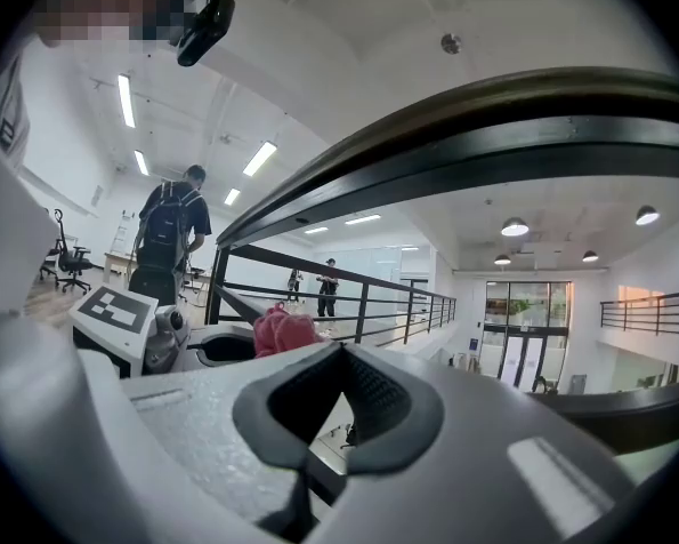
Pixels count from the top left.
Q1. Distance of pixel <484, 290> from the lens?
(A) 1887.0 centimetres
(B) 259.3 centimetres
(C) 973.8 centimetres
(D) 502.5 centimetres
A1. (D)

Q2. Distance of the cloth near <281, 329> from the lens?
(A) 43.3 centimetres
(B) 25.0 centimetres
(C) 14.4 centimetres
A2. (C)

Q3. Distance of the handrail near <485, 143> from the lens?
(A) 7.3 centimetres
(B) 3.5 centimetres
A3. (A)

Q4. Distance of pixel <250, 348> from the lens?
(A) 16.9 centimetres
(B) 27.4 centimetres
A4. (A)

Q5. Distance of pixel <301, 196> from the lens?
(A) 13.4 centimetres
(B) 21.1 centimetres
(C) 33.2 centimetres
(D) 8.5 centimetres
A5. (B)

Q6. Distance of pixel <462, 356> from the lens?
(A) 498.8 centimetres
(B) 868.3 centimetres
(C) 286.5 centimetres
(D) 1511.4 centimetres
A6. (A)

